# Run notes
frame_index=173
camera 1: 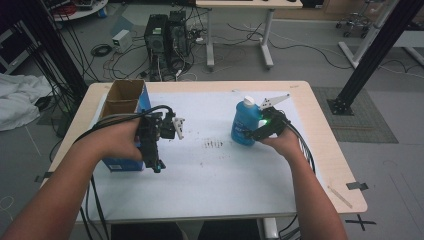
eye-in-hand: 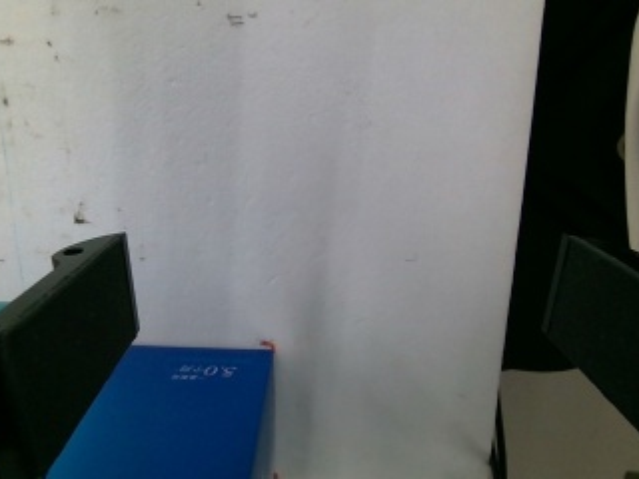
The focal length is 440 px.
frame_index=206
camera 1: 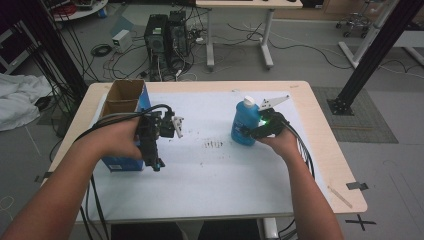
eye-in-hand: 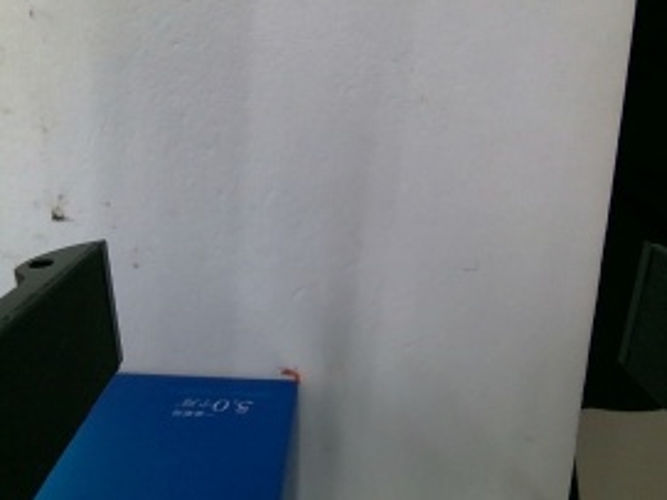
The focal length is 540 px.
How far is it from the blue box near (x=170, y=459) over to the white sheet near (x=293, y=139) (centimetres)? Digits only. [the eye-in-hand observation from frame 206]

14.3

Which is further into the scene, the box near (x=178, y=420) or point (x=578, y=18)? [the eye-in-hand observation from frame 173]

point (x=578, y=18)

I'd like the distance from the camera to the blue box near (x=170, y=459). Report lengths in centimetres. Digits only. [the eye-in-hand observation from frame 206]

20.1

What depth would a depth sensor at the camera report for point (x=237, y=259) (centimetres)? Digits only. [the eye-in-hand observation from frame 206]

25.5

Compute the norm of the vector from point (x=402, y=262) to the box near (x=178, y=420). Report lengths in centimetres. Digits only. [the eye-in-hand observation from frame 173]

14.8

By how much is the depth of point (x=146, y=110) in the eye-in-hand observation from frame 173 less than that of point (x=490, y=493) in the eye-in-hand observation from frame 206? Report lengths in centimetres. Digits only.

4.6

